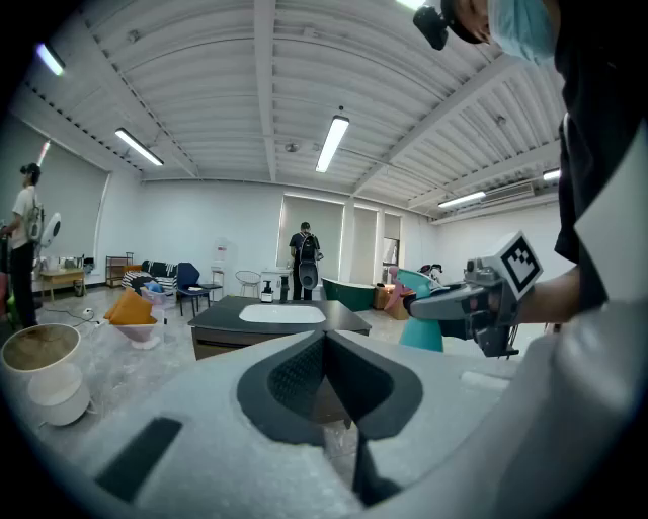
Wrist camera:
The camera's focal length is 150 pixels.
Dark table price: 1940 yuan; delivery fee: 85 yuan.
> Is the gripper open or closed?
The gripper at the bottom looks open, with a gap between its dark fingers.
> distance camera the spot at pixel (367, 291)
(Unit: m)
roughly 3.45m
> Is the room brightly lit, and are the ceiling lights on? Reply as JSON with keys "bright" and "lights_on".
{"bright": true, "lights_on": true}
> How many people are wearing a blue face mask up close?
Just one
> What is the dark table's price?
The dark table's price is 1940 yuan.
